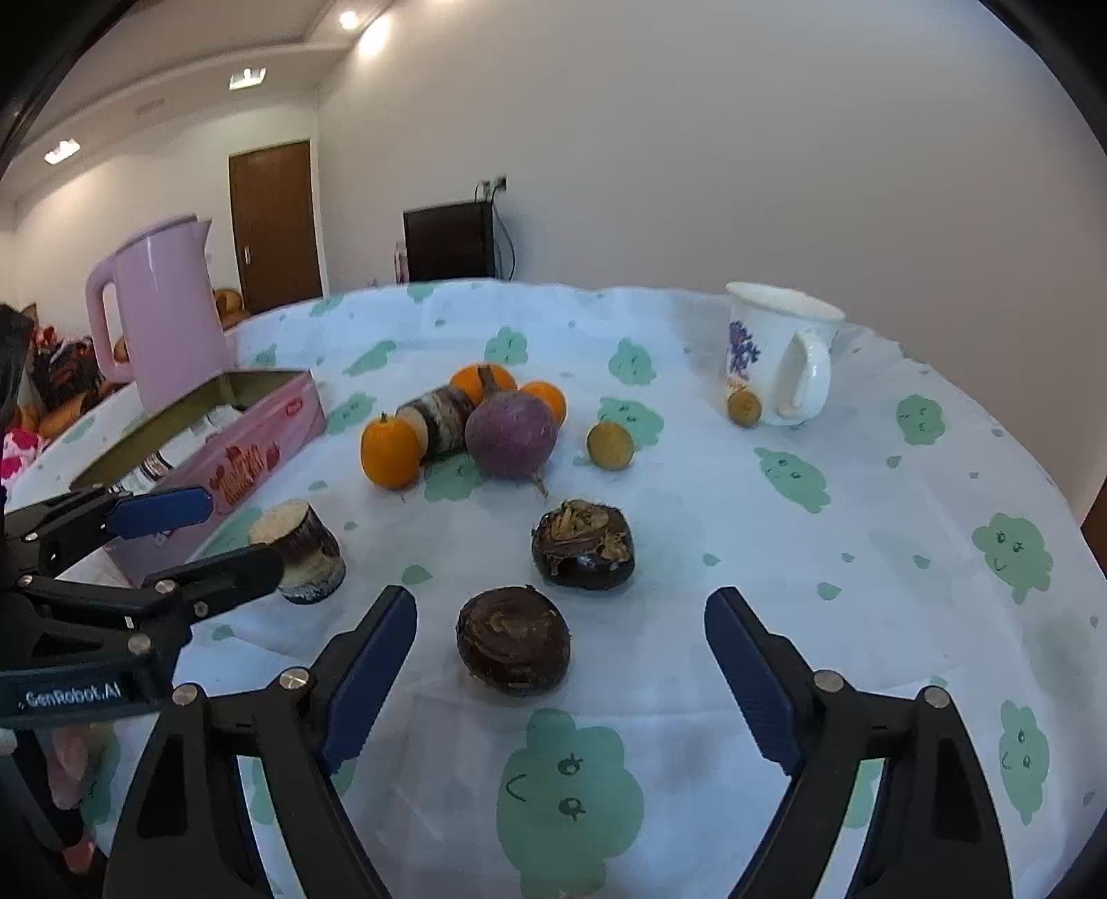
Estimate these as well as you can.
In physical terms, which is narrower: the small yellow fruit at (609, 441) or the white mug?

The small yellow fruit

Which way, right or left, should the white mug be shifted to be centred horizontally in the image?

Left

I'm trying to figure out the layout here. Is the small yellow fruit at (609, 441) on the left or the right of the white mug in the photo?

Left

